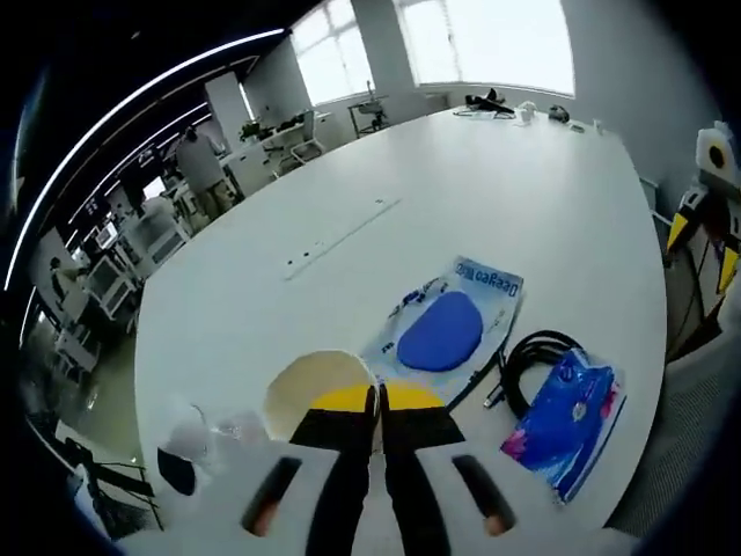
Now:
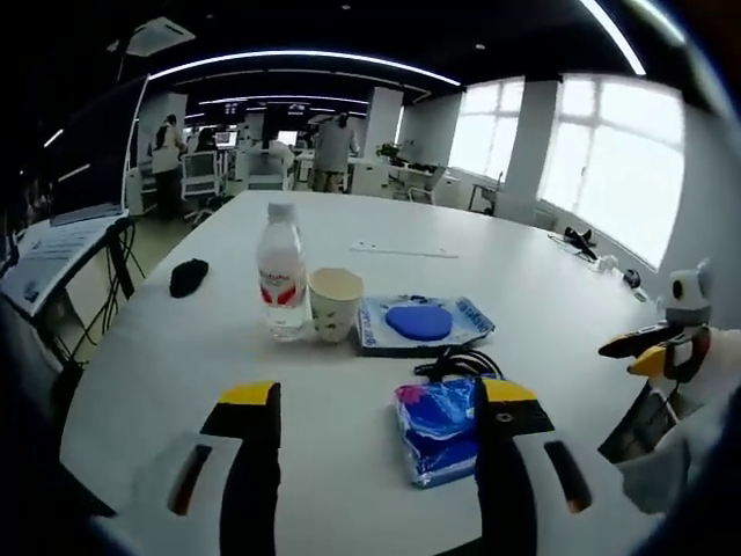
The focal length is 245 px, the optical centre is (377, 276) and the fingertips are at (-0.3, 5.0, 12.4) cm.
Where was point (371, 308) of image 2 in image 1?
[376, 365]
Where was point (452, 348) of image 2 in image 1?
[502, 345]
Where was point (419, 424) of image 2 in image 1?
[558, 464]
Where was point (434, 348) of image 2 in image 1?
[486, 361]
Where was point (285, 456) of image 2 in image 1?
out of view
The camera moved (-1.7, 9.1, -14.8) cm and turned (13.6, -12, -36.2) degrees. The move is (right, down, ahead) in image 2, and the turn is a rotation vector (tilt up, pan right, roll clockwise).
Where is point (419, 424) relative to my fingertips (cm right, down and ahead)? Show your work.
In image 1: (558, 464)
Lens distortion: too large to triangulate
Depth by eye ~ 19.3 cm
Right of the camera ~ 3.8 cm
Down from the camera ~ 13.7 cm
From the fingertips = (right, down, depth) - fingertips = (3.8, 13.7, 19.3) - (-0.3, 5.0, 12.4) = (4.1, 8.7, 6.9) cm
Would closing now pinch that exact spot? no
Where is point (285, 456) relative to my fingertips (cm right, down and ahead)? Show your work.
In image 1: out of view, so can't triangulate
Depth by eye ~ 16.6 cm
Right of the camera ~ -8.5 cm
Down from the camera ~ 16.5 cm
From the fingertips = (right, down, depth) - fingertips = (-8.5, 16.5, 16.6) - (-0.3, 5.0, 12.4) = (-8.2, 11.5, 4.2) cm
Would closing now pinch that exact spot? no
